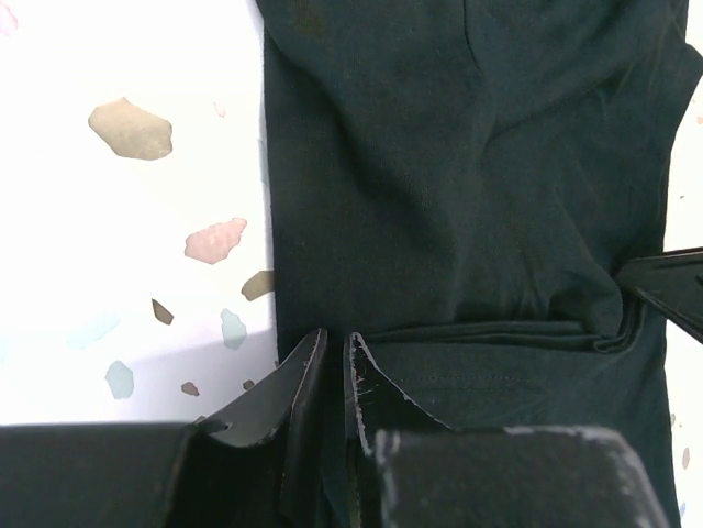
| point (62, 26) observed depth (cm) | 11 |
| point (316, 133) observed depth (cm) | 14 |
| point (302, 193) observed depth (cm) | 14 |
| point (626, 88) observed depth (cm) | 21 |
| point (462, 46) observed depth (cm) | 16 |
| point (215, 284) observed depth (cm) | 14 |
